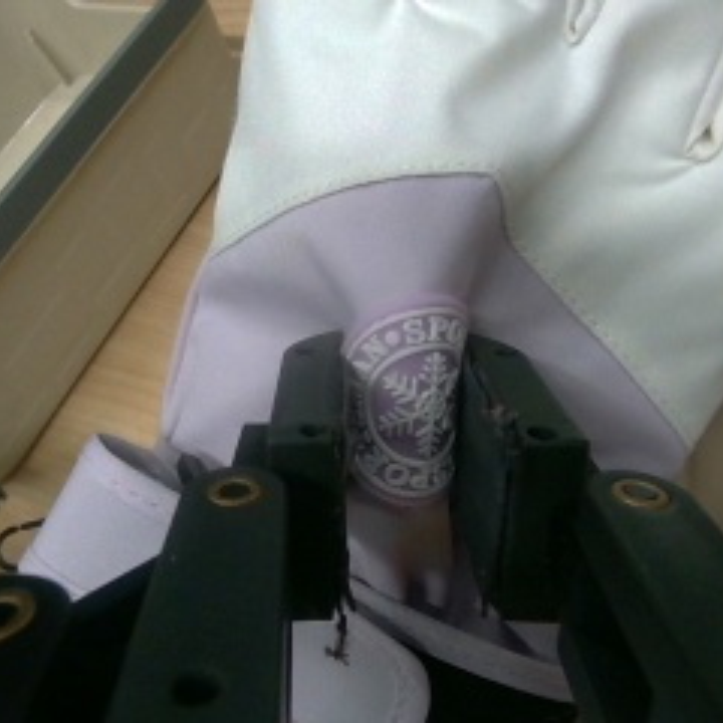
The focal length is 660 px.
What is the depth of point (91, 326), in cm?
29.7
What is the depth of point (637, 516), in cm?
6.6
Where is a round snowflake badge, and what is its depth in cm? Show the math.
Pixel: (408, 353)
Edges: (392, 500), (409, 311)
Apparent span = sqrt((409 - 392)^2 + (500 - 311)^2) = 190 px
Physical span: about 2.7 cm
Distance = focal length * physical span / apparent span = 660 * 2.7 / 190 = 9.4 cm
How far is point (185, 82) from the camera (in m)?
0.294
